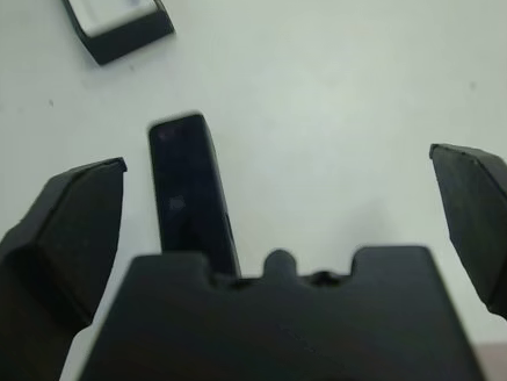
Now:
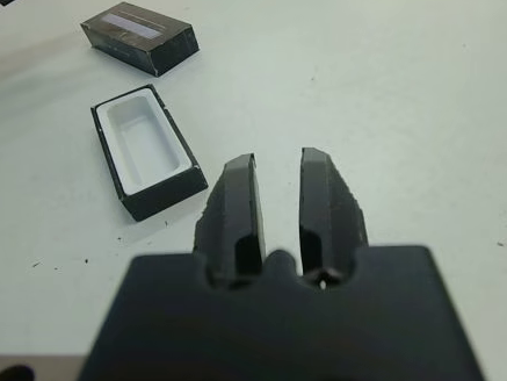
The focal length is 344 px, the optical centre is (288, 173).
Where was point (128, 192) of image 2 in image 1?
[87, 31]
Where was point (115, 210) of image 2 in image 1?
[76, 51]
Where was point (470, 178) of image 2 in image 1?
[453, 25]
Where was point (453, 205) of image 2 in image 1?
[431, 51]
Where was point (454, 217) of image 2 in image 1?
[430, 63]
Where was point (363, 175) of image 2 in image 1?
[341, 22]
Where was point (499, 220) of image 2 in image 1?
[475, 65]
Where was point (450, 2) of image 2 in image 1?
out of view
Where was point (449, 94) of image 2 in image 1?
out of view
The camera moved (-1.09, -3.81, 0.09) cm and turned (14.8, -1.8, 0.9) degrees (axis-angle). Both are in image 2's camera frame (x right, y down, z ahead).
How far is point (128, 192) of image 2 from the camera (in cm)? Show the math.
In image 1: (87, 31)
Lens distortion: small
With the camera's turn undone = (87, 31) rotated by (-14.8, 1.8, -0.9) degrees = (112, 131)
Shift in y = 131 - 192 = -61 px
Pixels from centre = 131 - 173 = -42 px
Depth = (focal length × move down - pixels from centre × move ahead) / shift = (344 × (-3.81) - (-42) × 0.09) / (-61) = (-1310.64 - (-3.78)) / (-61) = -1306.86 / (-61) = 21.4 cm
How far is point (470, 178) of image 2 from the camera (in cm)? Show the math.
In image 1: (453, 25)
Lens distortion: small
With the camera's turn undone = (453, 25) rotated by (-14.8, 1.8, -0.9) degrees = (452, 118)
Shift in y = 118 - 178 = -60 px
Pixels from centre = 118 - 173 = -55 px
Depth = (focal length × move down - pixels from centre × move ahead) / shift = (344 × (-3.81) - (-55) × 0.09) / (-60) = (-1310.64 - (-4.95)) / (-60) = -1305.69 / (-60) = 21.8 cm
